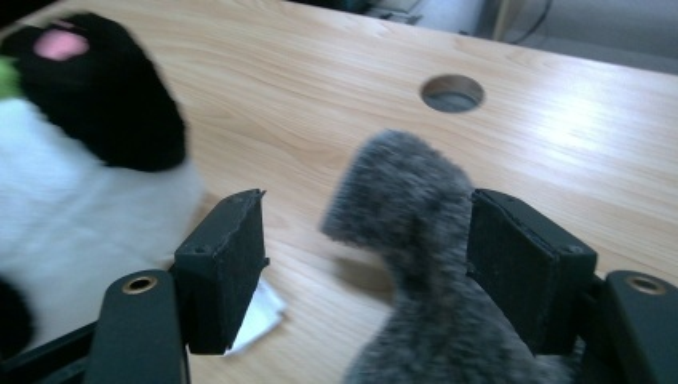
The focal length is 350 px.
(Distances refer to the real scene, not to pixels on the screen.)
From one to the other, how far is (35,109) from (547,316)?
0.598ft

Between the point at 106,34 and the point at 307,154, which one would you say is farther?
the point at 307,154

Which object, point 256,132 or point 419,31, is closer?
point 256,132

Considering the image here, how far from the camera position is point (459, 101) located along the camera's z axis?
28.1cm

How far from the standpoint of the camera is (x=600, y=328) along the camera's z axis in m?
0.06

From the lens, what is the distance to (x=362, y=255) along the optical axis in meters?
0.20

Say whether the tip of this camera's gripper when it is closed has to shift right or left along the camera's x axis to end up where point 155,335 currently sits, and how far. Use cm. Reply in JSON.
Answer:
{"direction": "left", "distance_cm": 3.7}

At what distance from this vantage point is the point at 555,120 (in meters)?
0.24

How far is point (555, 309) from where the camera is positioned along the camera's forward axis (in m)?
0.07

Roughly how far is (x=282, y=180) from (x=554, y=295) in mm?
191

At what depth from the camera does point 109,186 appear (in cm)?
15.0

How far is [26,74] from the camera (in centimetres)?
12.4

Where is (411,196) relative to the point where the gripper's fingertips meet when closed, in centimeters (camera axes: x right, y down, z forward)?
(2.1, -0.7, 2.8)

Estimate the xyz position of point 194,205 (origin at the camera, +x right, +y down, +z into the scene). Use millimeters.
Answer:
(-82, 7, 198)

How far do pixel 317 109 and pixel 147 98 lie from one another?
15.1cm

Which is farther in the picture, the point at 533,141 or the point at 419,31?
the point at 419,31

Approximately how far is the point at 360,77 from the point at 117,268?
229 mm

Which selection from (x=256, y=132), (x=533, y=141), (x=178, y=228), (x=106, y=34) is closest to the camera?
(x=106, y=34)

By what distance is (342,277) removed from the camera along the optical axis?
0.19 metres

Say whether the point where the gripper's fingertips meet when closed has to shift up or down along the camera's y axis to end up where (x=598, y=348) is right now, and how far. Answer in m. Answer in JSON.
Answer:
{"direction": "down", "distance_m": 0.020}

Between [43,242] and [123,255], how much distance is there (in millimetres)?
31

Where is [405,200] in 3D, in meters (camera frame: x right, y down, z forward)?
(0.028, 0.003, 0.142)

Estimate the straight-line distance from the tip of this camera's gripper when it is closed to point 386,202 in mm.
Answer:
36

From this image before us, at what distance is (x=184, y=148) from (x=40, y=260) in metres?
0.08

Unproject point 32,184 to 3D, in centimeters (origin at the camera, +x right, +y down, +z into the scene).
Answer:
(-12.0, -0.3, 13.5)

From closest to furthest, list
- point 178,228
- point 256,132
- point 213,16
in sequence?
point 178,228, point 256,132, point 213,16

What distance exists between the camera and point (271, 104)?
28.9 cm
